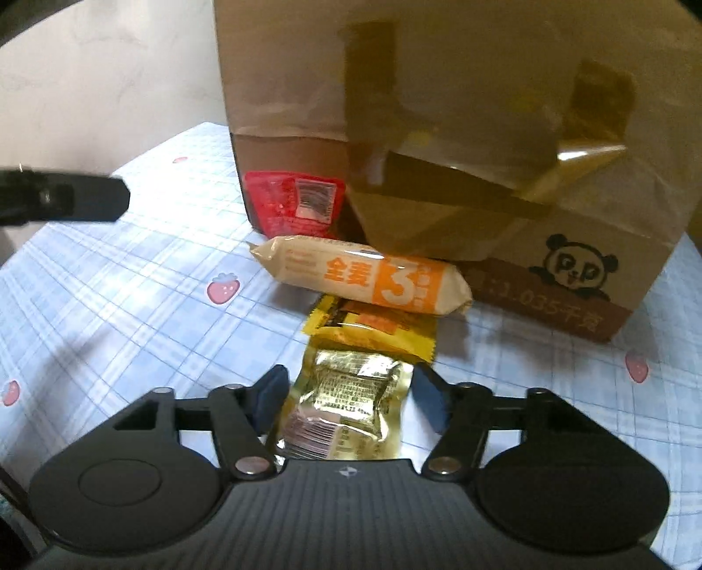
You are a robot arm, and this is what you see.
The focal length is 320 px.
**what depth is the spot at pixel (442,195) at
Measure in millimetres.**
159 mm

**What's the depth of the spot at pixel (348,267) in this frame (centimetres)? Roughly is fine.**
17 cm

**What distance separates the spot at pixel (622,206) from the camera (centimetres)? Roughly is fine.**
11 cm

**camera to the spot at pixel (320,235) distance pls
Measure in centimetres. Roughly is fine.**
21 cm

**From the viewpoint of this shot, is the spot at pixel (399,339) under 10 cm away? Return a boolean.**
false

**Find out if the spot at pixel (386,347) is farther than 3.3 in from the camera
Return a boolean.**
true

